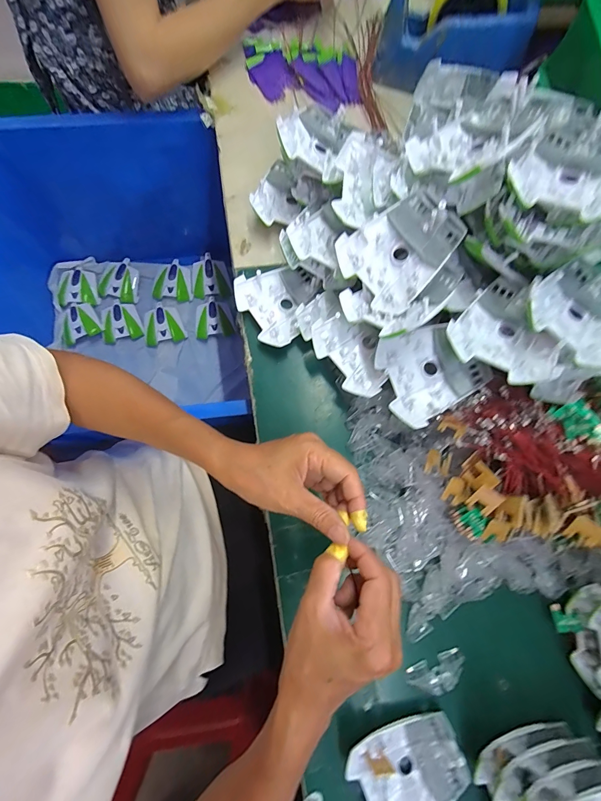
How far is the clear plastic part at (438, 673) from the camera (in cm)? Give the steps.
Edges: (406, 682), (464, 658)
True size: about 6.7 cm
Size in pixels = sqrt((464 - 406)^2 + (682 - 658)^2) = 63 px
Focal length: about 330 px
Depth = focal length * true size / size in pixels = 330 * 6.7 / 63 = 35.1 cm
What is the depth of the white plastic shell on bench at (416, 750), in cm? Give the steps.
Edges: (344, 770), (470, 770)
True size: about 12.2 cm
Size in pixels = 470 - 344 = 126 px
Depth = focal length * true size / size in pixels = 330 * 12.2 / 126 = 32.0 cm
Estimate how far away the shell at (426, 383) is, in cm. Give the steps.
Edges: (402, 422), (485, 365)
True size: about 10.6 cm
Size in pixels = sqrt((485 - 402)^2 + (422 - 365)^2) = 101 px
Depth = focal length * true size / size in pixels = 330 * 10.6 / 101 = 34.6 cm
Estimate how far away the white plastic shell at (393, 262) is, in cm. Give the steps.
Edges: (371, 308), (466, 227)
True size: about 12.9 cm
Size in pixels = sqrt((466 - 371)^2 + (308 - 227)^2) = 125 px
Depth = focal length * true size / size in pixels = 330 * 12.9 / 125 = 34.1 cm
